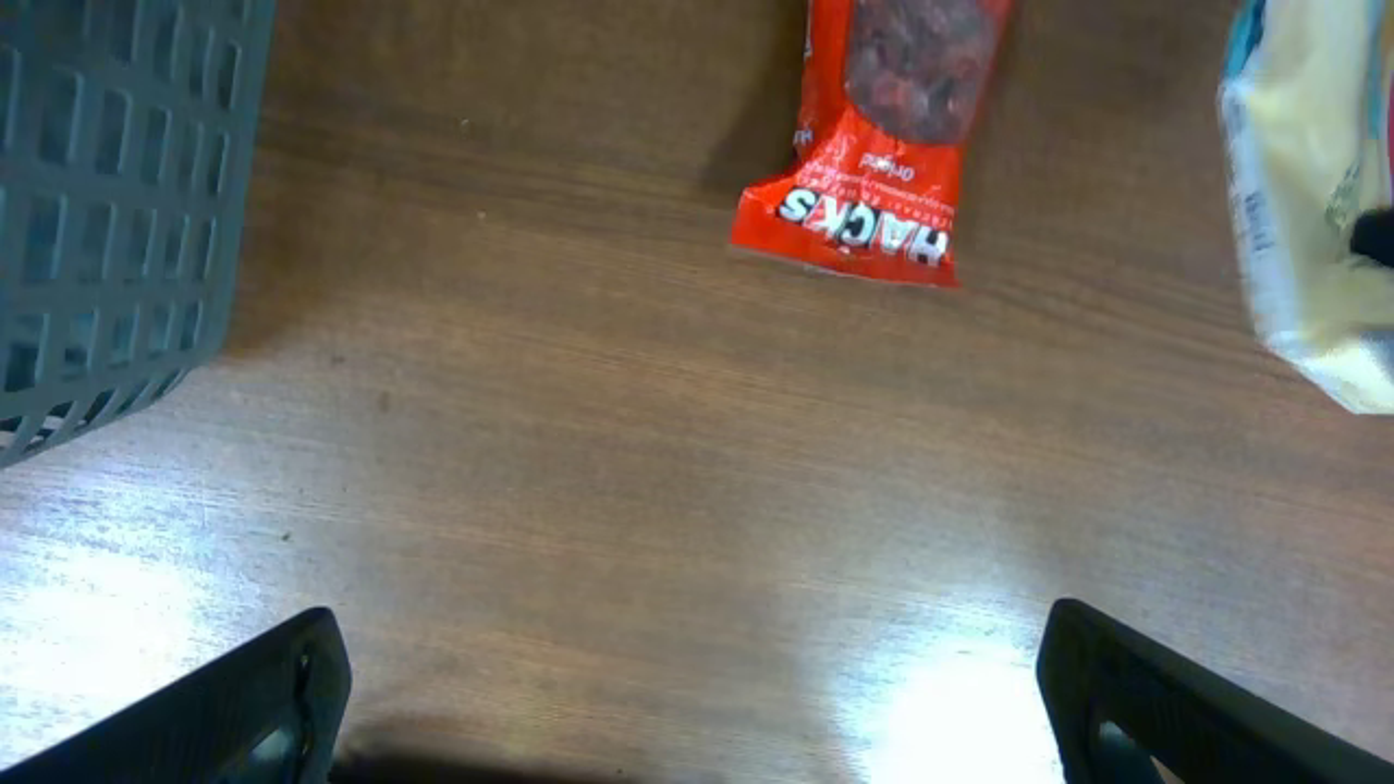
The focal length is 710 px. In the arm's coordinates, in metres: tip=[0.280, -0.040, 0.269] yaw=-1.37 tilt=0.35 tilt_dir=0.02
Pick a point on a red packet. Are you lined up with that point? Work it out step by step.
Red packet: pixel (850, 216)
Spot straight below the gripper: (662, 396)
Error right in the image ≈ 0.090 m
Error up in the image ≈ 0.092 m
Image right, in the arm's axes = (cos(yaw), sin(yaw)) = (cos(-1.37), sin(-1.37)) = (0.199, -0.980)
Image up, in the arm's axes = (-sin(yaw), cos(yaw)) = (0.980, 0.199)
Move = error right * image right + error up * image up = 0.090 * (0.199, -0.980) + 0.092 * (0.980, 0.199) = (0.108, -0.070) m
Target = tip + move = (0.280, -0.040) + (0.108, -0.070) = (0.388, -0.110) m
Distance to move = sqrt(0.108^2 + (-0.070)^2) = 0.129 m
Lined up (within 0.02 m)? 0.129 >= 0.02, so no
